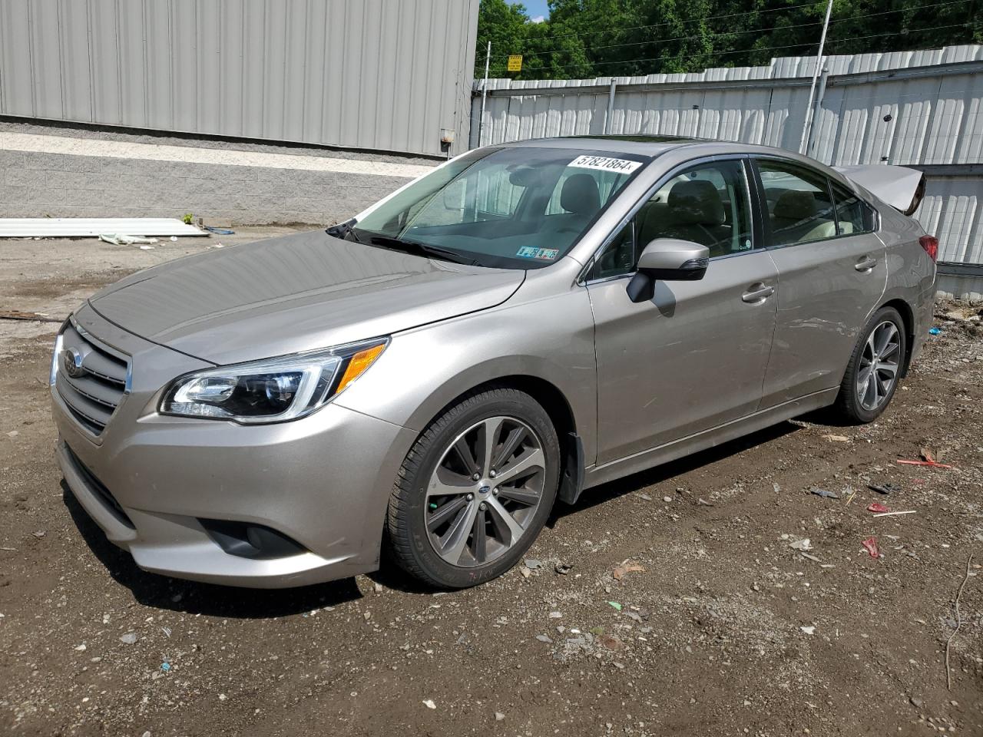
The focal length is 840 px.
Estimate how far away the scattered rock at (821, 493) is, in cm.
438.7
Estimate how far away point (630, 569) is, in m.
3.476
